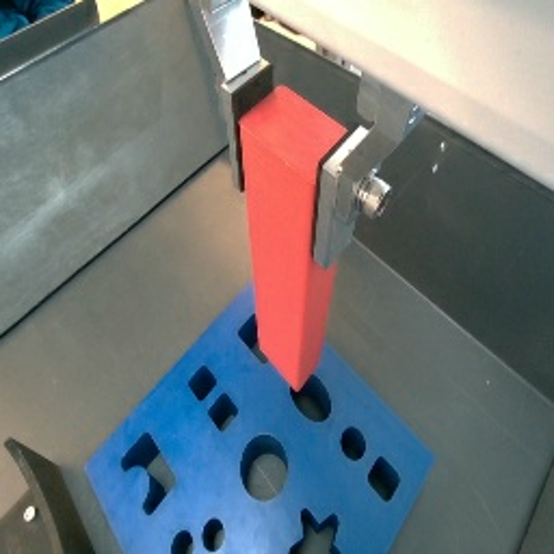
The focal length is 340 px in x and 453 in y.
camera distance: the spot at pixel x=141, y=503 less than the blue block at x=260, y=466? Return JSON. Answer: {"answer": true}
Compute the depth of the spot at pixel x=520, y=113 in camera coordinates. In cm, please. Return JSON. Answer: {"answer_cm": 6.5}
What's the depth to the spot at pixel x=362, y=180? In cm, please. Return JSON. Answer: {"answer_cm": 10.7}
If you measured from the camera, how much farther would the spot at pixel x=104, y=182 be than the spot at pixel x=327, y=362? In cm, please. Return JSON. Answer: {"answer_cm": 15.6}
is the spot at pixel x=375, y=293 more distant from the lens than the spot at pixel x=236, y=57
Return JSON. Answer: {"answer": true}
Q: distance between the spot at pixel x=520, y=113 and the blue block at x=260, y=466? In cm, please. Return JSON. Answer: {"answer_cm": 32.8}
